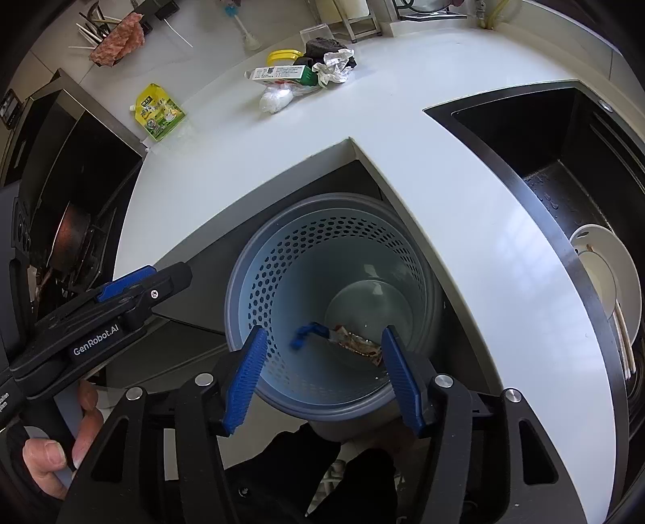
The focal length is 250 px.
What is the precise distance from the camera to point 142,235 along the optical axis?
13.95 inches

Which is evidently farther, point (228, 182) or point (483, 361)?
point (228, 182)

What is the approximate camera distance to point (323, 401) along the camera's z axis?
0.839ft

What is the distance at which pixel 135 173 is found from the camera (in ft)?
1.81

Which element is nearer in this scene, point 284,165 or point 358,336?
point 284,165

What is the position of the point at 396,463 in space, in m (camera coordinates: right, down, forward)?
(0.256, 0.672, 0.664)

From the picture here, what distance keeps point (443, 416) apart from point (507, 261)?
0.460 ft

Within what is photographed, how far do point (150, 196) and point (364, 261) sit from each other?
0.46 m

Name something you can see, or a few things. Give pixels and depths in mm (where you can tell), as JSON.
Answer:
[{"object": "yellow-green pouch", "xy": [159, 110], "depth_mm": 501}, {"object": "blue scrap", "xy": [302, 336], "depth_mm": 451}, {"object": "red-and-white snack wrapper", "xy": [358, 344], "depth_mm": 463}, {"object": "grey perforated waste bin", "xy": [262, 282], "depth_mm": 364}, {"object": "pan", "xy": [68, 241]}, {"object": "black sink", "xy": [544, 141]}]

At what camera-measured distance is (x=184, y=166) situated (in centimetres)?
38.0

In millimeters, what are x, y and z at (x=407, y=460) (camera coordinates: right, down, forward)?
(295, 654, 658)

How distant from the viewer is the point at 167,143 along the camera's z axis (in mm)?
513

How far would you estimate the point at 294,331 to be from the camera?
43.4 centimetres

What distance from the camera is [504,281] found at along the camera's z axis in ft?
0.47

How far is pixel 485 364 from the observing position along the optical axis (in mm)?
142

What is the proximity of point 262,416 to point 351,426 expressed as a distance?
680 mm

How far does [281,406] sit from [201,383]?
0.20 meters

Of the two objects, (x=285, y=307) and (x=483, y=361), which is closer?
(x=483, y=361)
